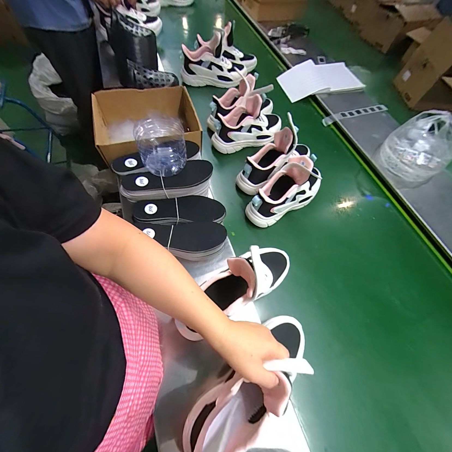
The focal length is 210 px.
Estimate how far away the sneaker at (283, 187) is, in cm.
56.7
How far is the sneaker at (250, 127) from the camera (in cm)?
69.6
